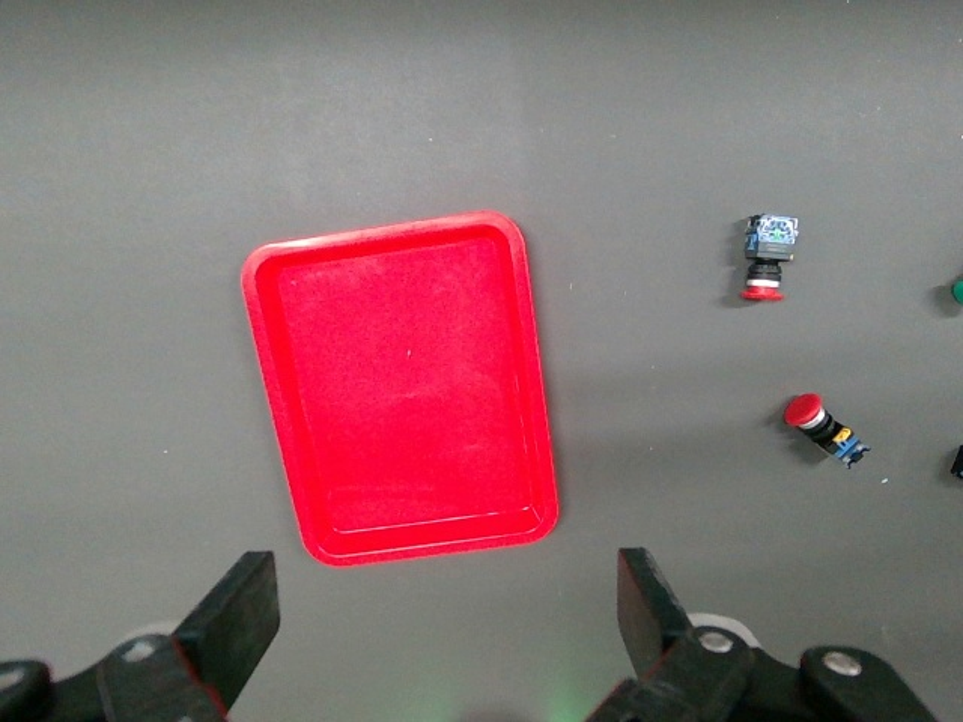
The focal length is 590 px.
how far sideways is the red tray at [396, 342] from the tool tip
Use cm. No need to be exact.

8cm left

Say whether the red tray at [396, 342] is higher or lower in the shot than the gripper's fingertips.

higher

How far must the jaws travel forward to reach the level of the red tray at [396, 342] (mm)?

approximately 420mm

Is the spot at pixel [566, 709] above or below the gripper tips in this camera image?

below

